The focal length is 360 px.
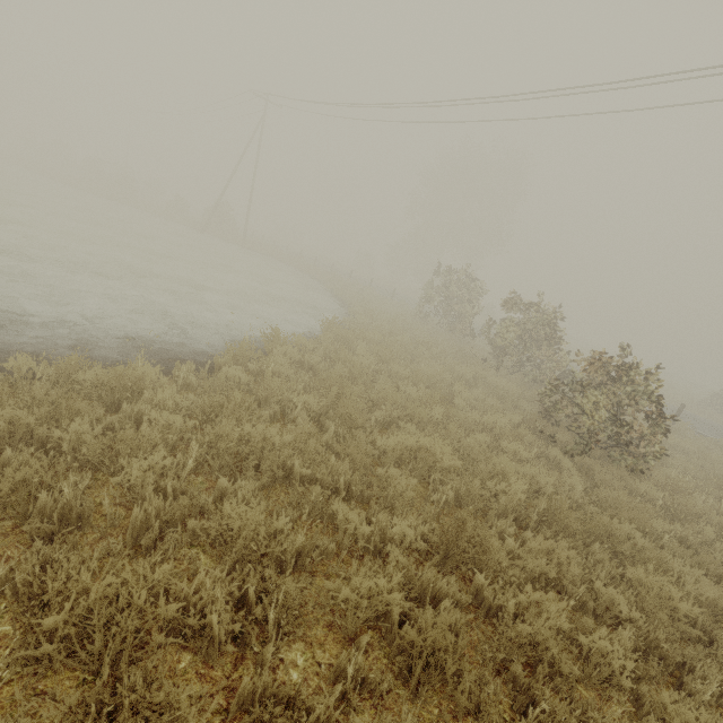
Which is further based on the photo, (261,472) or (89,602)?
(261,472)

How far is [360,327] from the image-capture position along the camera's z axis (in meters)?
13.9

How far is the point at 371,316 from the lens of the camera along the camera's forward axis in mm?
15844

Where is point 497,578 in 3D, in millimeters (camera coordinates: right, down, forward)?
(1428, 2282, 3793)

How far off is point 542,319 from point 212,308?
10.9 meters

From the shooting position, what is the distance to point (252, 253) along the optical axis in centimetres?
3012

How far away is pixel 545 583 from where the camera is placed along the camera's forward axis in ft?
13.7

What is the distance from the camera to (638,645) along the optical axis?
11.8 feet

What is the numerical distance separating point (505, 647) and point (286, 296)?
15949 mm

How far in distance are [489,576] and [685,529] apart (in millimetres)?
4439

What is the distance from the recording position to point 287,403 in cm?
593

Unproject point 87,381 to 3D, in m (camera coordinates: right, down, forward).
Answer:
(-3.12, 0.22, 4.11)

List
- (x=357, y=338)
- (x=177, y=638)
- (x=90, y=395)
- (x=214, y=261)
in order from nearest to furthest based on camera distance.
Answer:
1. (x=177, y=638)
2. (x=90, y=395)
3. (x=357, y=338)
4. (x=214, y=261)

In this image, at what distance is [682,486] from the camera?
24.7 feet

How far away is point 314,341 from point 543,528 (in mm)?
6421

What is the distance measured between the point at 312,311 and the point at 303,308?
408mm

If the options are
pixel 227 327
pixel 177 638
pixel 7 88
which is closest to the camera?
pixel 177 638

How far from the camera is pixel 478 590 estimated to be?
3662 mm

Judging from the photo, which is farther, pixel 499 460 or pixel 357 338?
pixel 357 338

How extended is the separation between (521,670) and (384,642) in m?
1.14

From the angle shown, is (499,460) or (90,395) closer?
(90,395)

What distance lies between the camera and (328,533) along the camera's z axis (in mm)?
3936

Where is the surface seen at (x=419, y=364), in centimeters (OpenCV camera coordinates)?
(182, 9, 1130)
